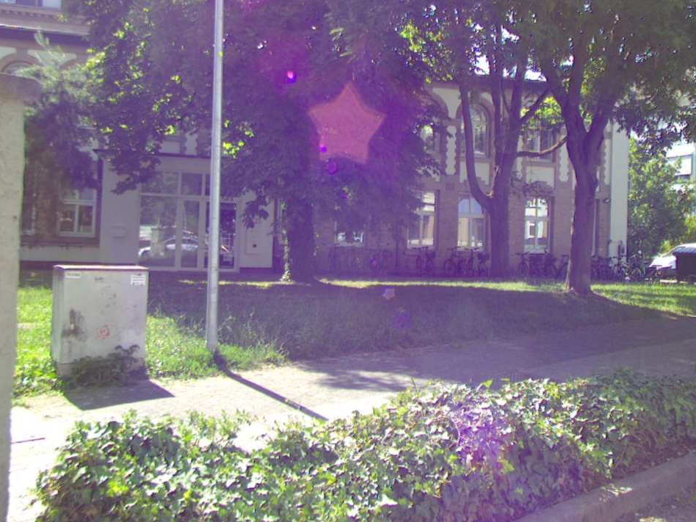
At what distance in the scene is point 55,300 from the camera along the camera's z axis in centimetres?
668

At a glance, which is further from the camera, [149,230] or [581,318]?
[149,230]

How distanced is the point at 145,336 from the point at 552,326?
6144 mm

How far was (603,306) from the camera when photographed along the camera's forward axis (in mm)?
13957

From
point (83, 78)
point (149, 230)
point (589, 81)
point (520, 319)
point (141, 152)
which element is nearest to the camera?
point (520, 319)

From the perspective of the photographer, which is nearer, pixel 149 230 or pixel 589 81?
pixel 589 81

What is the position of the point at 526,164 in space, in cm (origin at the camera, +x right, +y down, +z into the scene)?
(718, -378, 2911)

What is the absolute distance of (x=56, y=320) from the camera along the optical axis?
6647 millimetres

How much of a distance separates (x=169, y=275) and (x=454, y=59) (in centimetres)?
1443

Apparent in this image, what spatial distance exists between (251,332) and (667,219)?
41.3 metres

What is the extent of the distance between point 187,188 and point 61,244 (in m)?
4.71

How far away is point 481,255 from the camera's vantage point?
1053 inches

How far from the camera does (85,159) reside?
21552 mm

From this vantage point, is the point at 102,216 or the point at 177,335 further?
the point at 102,216

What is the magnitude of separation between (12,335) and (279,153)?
604 centimetres

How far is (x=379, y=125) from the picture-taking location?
1483 centimetres

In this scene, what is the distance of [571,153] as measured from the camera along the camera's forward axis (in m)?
14.4

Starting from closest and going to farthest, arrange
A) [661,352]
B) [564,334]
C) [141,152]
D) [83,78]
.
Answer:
[661,352] → [564,334] → [83,78] → [141,152]

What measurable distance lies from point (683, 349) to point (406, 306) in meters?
4.84

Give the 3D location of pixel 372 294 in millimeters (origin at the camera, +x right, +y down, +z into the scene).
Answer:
(522, 674, 15604)

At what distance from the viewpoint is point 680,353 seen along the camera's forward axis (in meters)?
8.84

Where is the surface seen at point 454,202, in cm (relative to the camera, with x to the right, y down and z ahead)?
(416, -222, 2843)

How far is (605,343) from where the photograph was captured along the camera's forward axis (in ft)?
31.2
